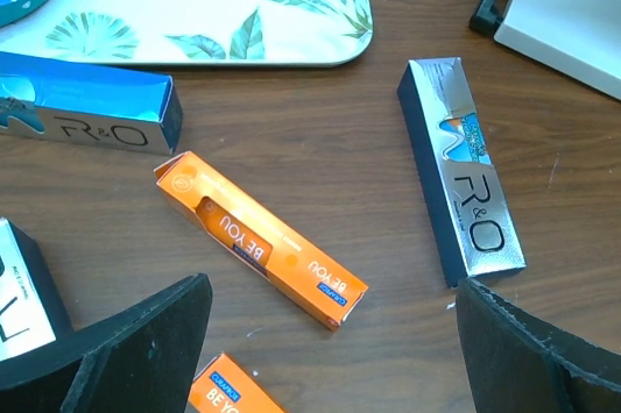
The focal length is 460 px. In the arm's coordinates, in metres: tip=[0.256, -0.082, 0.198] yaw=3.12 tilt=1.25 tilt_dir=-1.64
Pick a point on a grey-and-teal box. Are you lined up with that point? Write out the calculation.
Grey-and-teal box: at (21, 315)
Going straight down, the gripper lands at: (305, 353)
Gap right in the picture ≈ -0.167 m
Gap up in the picture ≈ 0.013 m
Picture right, in the arm's axes = (cos(yaw), sin(yaw)) = (cos(3.12), sin(3.12)) = (-1.000, 0.022)
Picture up, in the arm's axes = (-sin(yaw), cos(yaw)) = (-0.022, -1.000)
Move = gap right · picture right + gap up · picture up = -0.167 · (-1.000, 0.022) + 0.013 · (-0.022, -1.000) = (0.167, -0.017) m
Target = tip + move = (0.256, -0.082) + (0.167, -0.017) = (0.423, -0.099) m
Length of the move = √(0.167² + (-0.017)²) = 0.168 m
Lined up (within 0.02 m)? 0.168 ≥ 0.02, so no
